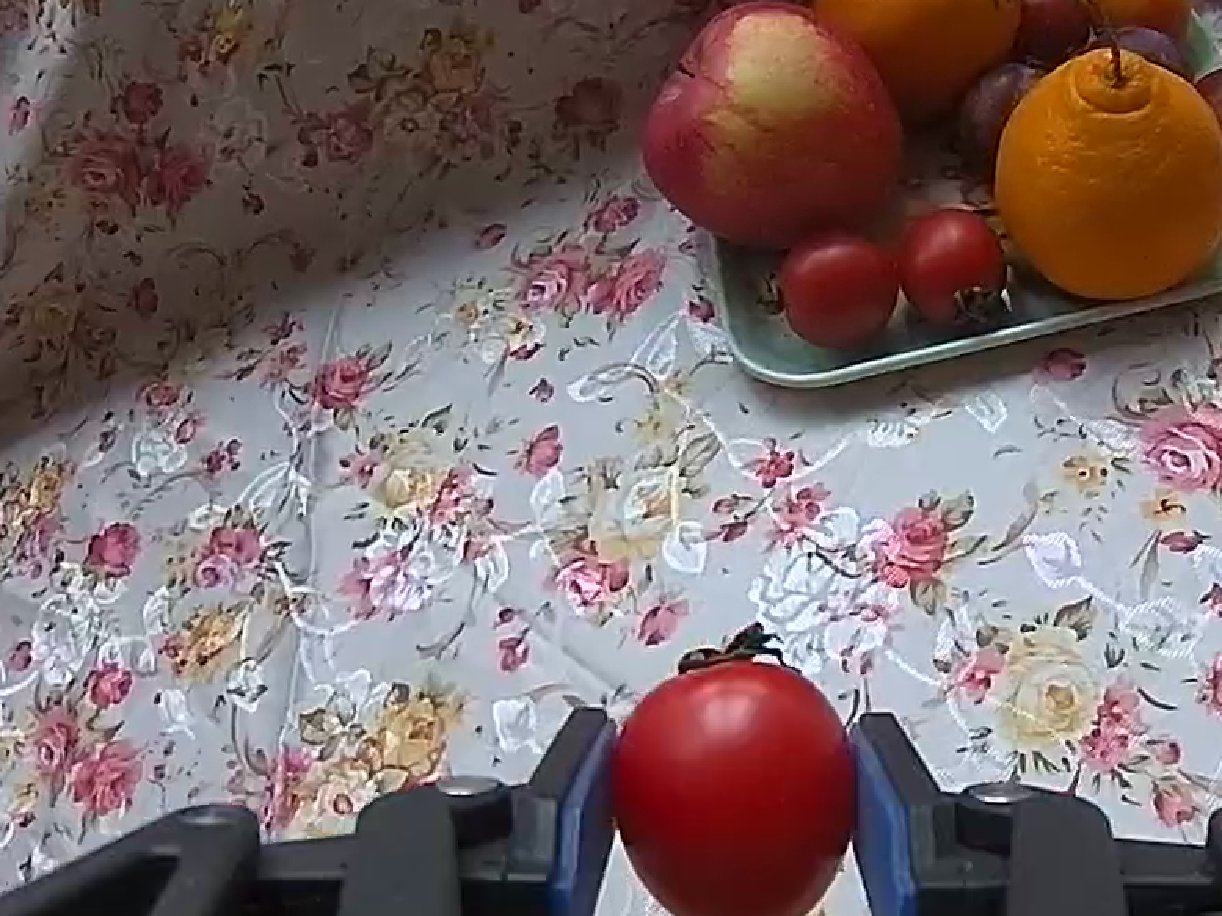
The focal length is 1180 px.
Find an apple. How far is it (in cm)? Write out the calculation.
Pixel: (774, 129)
Edge pixels: (678, 61), (878, 211)
Size in pixels = √((878 − 678)² + (211 − 61)²) = 250 px
Real size ≈ 7.3 cm
Distance = focal length × real size / size in pixels = 1180 × 7.3 / 250 = 34.5 cm
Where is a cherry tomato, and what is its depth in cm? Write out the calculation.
Pixel: (835, 284)
Edge pixels: (780, 289), (898, 289)
Size in pixels = 898 − 780 = 118 px
Real size ≈ 3.3 cm
Distance = focal length × real size / size in pixels = 1180 × 3.3 / 118 = 33.0 cm
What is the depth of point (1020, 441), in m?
0.314
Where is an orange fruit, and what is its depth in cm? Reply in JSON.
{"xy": [1114, 163], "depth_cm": 28.6}
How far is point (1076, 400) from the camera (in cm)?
31.7
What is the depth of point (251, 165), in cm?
39.8
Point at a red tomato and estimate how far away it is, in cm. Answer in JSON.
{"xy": [730, 766], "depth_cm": 12.0}
